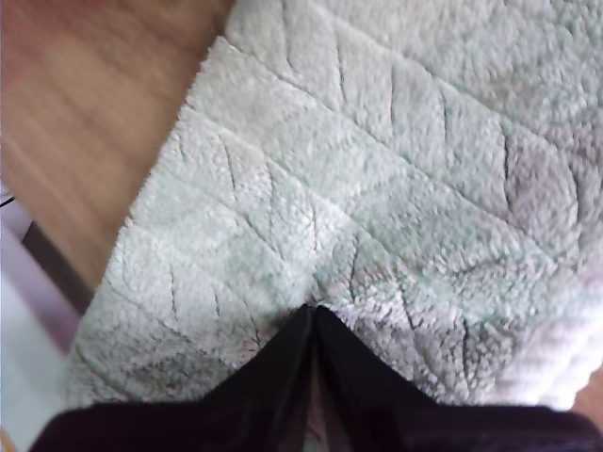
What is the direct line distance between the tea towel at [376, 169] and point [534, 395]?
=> 6.9 cm
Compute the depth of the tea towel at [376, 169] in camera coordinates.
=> 12.0 cm
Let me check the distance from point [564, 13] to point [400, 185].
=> 5.4 cm
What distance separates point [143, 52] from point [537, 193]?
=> 14.2 cm
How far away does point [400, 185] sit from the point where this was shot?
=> 11.7 cm
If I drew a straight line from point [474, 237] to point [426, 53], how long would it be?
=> 5.0 cm
